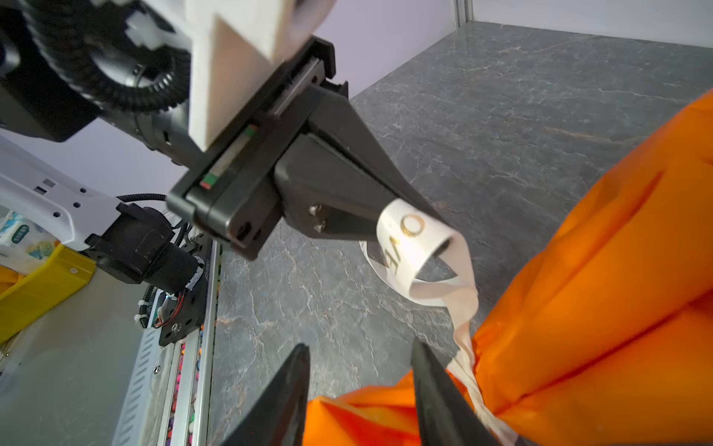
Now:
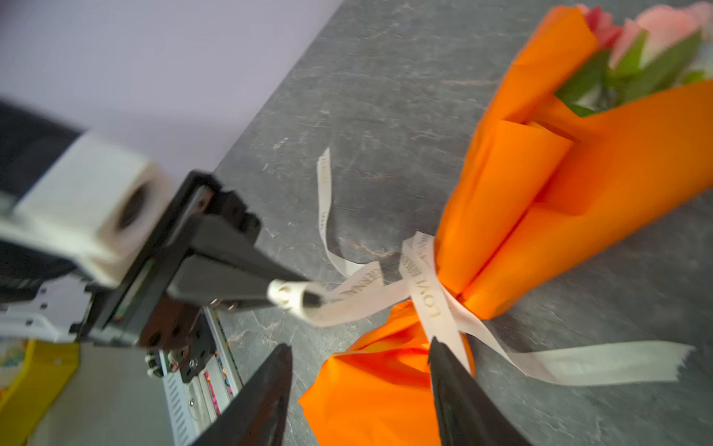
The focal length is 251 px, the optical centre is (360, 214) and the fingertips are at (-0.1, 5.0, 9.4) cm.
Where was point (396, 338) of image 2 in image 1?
[408, 414]
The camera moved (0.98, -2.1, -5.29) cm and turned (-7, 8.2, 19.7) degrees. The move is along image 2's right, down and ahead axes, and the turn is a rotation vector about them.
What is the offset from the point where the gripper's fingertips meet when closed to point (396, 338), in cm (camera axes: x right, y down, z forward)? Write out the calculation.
Same point in image 1: (408, 414)
Lens distortion: small
Without the rotation = (408, 414) rotated by (7, -8.2, -19.7) degrees = (422, 345)
Disparity in x = 422 - 396 = 26 px
Pixels from centre = 422 - 360 = 62 px
Depth = (focal length * move right - pixels from centre * move ahead) / disparity = (251 * 0.98 - 62 * (-5.29)) / 26 = (245.98 - (-327.98)) / 26 = 573.96 / 26 = 22.1 cm
Right of the camera: about 3.2 cm
Down from the camera: about 10.3 cm
From the fingertips = (right, down, depth) - fingertips = (3.2, 10.3, 22.1) - (-0.1, 5.0, 9.4) = (3.3, 5.3, 12.7) cm
Between the fingers? no
